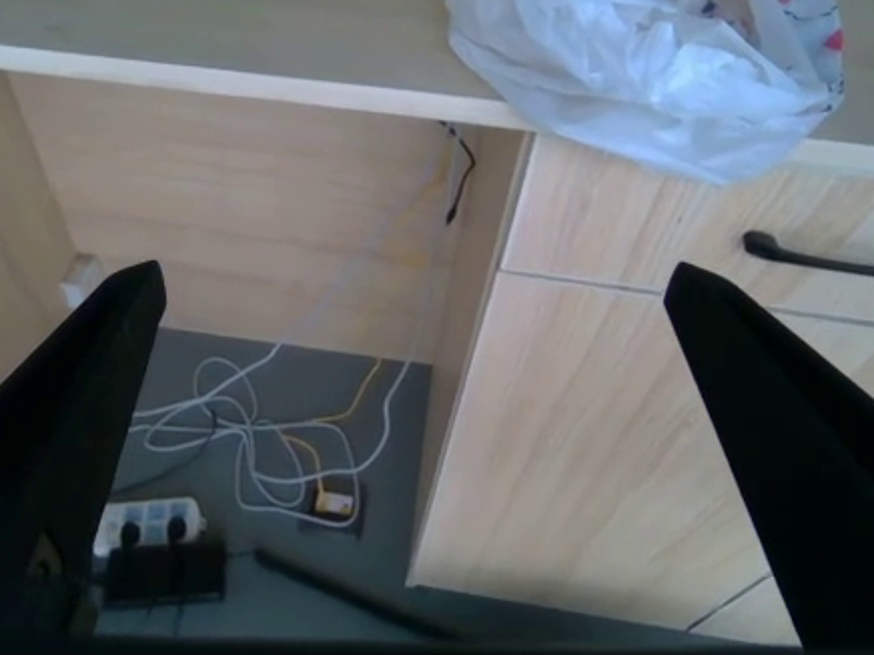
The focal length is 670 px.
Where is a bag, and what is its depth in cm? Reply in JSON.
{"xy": [644, 27], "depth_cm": 32.1}
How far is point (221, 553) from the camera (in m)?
1.11
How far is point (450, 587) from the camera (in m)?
1.05
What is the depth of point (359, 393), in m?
1.31
